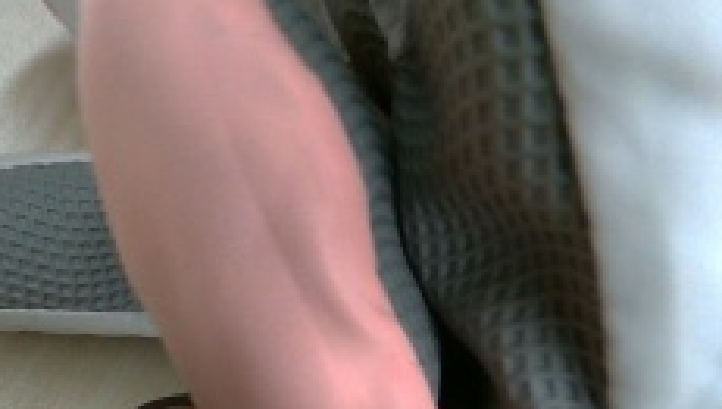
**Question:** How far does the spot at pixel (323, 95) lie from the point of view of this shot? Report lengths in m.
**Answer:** Close to 0.06 m.

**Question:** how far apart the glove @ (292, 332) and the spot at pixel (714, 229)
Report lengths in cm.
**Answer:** About 3 cm.

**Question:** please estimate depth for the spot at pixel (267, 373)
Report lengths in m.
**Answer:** 0.06 m from the camera.

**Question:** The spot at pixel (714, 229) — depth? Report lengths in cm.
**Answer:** It's 5 cm away.

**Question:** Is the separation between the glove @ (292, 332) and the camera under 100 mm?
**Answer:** yes

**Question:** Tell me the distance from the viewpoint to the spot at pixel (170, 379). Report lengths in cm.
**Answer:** It's about 11 cm away.

